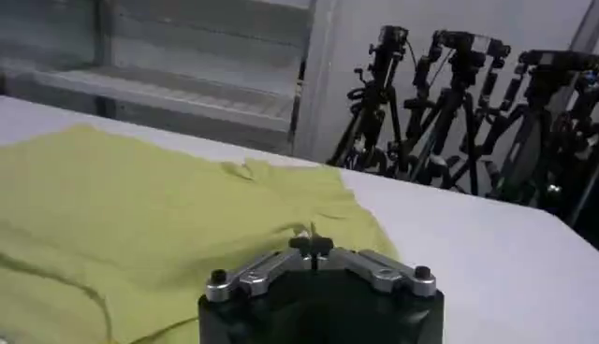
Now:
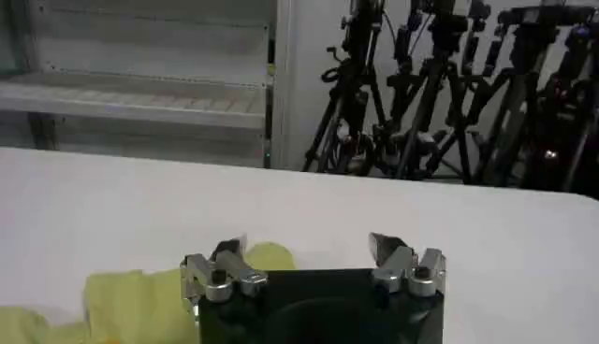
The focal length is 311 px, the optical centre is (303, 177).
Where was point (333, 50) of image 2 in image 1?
[360, 71]
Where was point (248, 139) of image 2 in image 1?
[274, 142]
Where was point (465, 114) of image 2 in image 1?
[480, 143]
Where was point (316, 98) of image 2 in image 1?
[342, 114]
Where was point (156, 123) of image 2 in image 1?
[198, 120]
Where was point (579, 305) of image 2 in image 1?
[488, 269]
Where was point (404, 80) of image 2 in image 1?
[421, 105]
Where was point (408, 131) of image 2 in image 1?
[421, 152]
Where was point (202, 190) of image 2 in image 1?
[229, 161]
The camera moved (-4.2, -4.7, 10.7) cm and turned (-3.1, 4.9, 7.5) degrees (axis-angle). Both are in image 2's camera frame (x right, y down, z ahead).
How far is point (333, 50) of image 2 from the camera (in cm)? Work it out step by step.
In image 1: (360, 71)
Lens distortion: small
Corrected for the turn = (360, 71) rotated by (3.1, -4.9, -7.5) degrees = (318, 48)
Disparity in x = 318 - 333 = -15 px
Pixels from centre = 318 - 303 = 15 px
Depth = (focal length * move right - pixels from centre * move ahead) / disparity = (311 * (-4.2) - 15 * 10.7) / (-15) = (-1306.2 - 160.5) / (-15) = -1466.7 / (-15) = 97.8 cm
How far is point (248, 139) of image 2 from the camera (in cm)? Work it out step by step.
In image 1: (274, 142)
Lens distortion: small
Corrected for the turn = (274, 142) rotated by (3.1, -4.9, -7.5) degrees = (241, 130)
Disparity in y = 130 - 139 = -9 px, too small to triangulate
Depth ~ 124.7 cm
